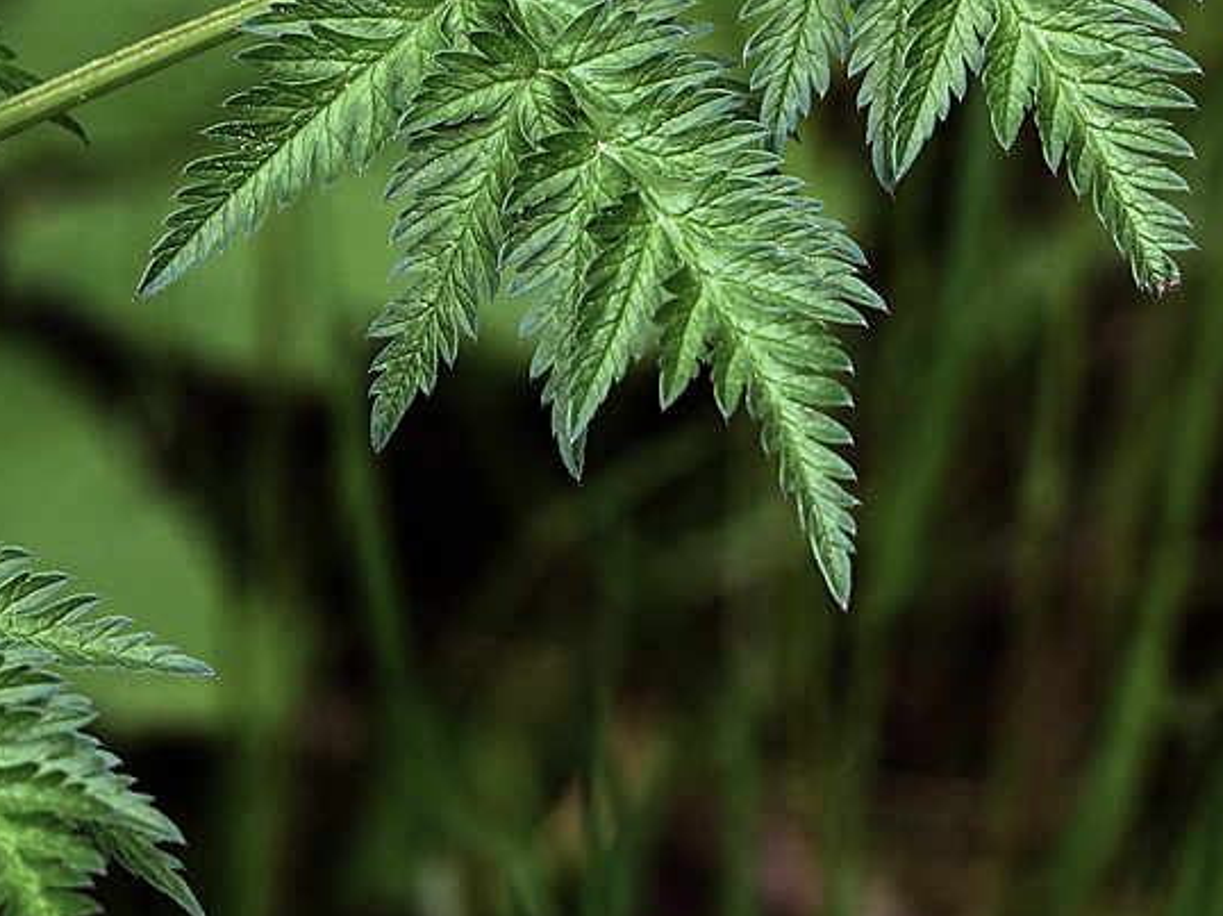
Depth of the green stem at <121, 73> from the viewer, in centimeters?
It's roughly 25.9 centimetres from the lens.

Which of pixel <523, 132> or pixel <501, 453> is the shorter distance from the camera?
It's pixel <523, 132>.

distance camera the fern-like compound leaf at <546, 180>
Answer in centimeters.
It's about 25.1 centimetres away.

